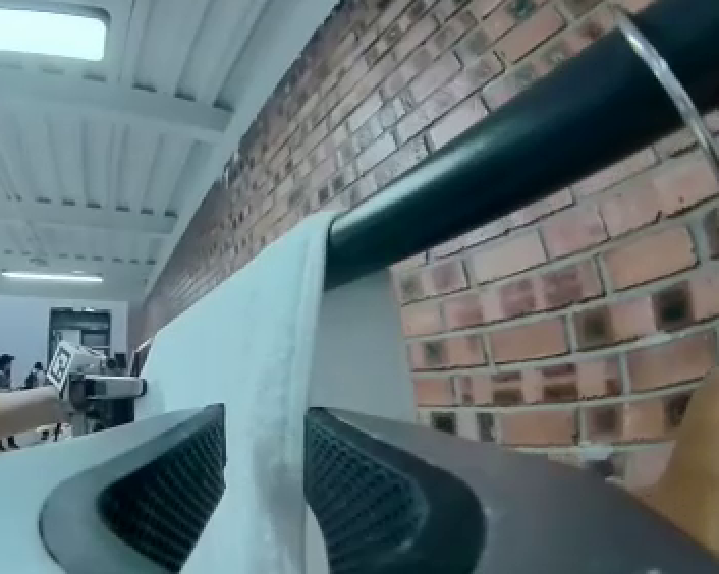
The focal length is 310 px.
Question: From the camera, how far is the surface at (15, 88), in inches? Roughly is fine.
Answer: 26in.

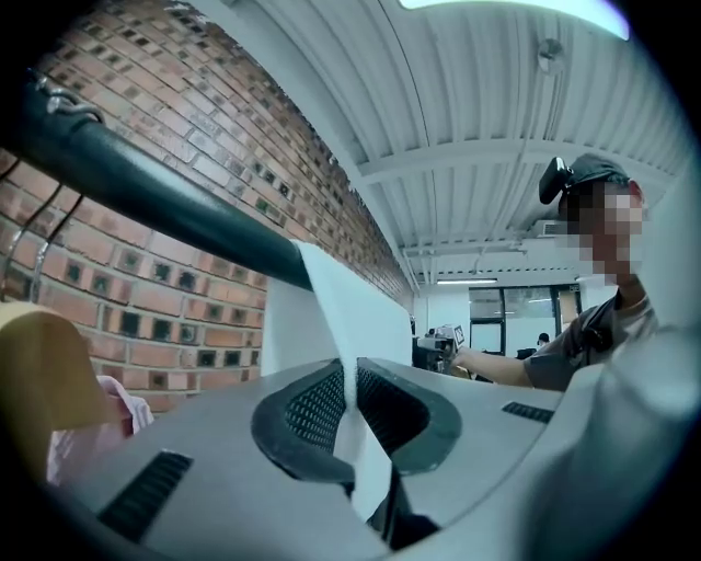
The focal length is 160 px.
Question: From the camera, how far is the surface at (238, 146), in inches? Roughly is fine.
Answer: 15in.

